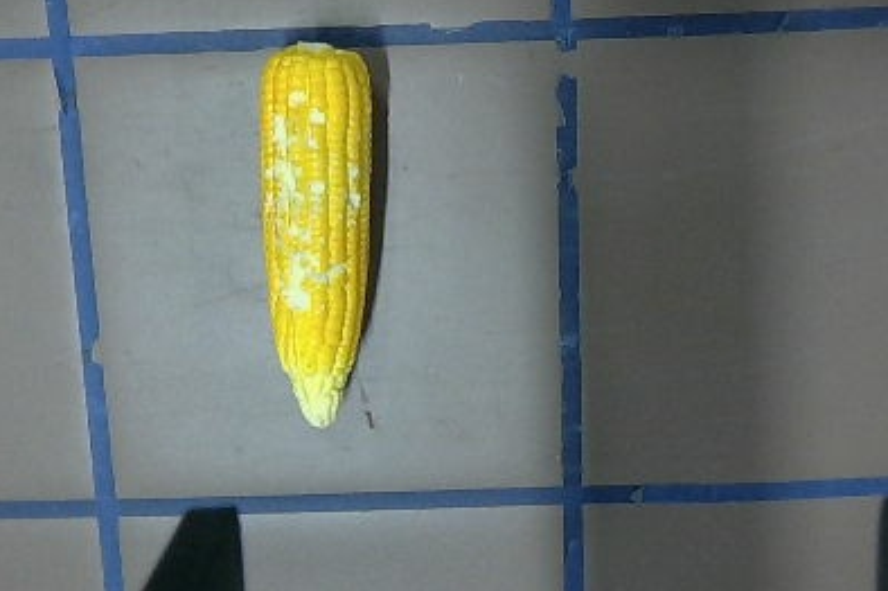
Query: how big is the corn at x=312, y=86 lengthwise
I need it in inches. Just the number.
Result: 7.1
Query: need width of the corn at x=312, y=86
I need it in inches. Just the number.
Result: 1.8
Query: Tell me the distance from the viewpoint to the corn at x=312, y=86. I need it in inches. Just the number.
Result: 17.8
